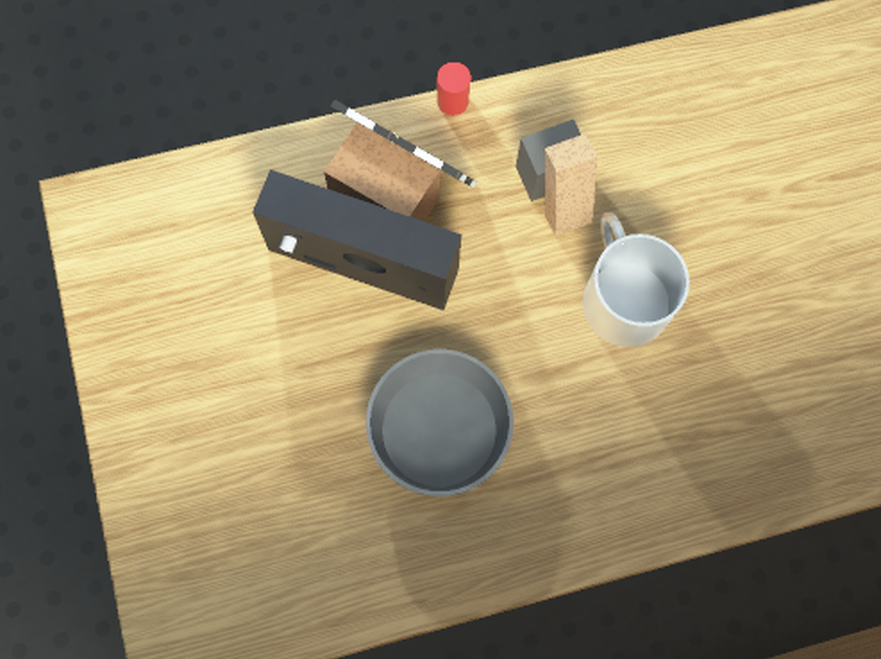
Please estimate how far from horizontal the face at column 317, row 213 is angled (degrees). approx. 0 deg
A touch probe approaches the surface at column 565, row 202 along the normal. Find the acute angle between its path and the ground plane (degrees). approx. 13 deg
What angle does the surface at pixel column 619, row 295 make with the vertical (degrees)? approx. 90 deg
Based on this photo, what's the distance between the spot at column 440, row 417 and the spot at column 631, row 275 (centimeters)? approx. 23 cm
